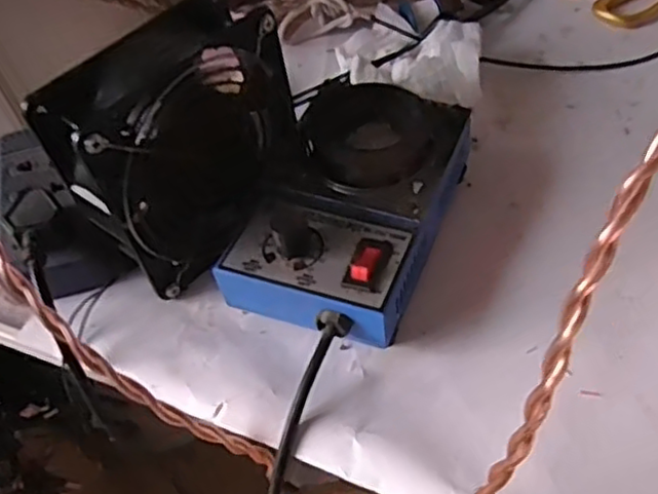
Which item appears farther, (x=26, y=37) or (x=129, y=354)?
(x=26, y=37)

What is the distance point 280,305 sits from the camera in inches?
14.15

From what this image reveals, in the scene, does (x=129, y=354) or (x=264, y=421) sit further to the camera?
(x=129, y=354)

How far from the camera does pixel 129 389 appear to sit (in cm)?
31.8

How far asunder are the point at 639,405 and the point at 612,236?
0.180 m

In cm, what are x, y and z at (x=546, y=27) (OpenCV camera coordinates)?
(16.7, -16.4, 52.3)

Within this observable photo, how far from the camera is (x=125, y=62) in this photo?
356 mm

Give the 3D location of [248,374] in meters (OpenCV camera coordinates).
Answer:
(-0.038, 0.066, 0.360)

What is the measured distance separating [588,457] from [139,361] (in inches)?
9.17

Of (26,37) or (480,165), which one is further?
(26,37)

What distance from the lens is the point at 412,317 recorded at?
1.220 ft

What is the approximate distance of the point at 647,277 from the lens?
36.7cm

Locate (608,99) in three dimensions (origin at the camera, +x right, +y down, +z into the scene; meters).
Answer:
(0.195, -0.101, 0.467)

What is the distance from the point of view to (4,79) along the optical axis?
0.536 metres

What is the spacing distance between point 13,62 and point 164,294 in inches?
9.40

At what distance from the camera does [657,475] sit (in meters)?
0.298

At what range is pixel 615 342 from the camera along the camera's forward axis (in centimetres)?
34.5

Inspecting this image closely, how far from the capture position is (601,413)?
323 mm

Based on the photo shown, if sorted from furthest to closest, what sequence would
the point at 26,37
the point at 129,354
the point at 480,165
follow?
the point at 26,37 → the point at 480,165 → the point at 129,354

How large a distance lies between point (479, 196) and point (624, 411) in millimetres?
161

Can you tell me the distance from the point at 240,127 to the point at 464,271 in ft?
0.470

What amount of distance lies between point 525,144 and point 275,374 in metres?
0.225

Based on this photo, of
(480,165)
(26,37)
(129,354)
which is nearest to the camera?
(129,354)
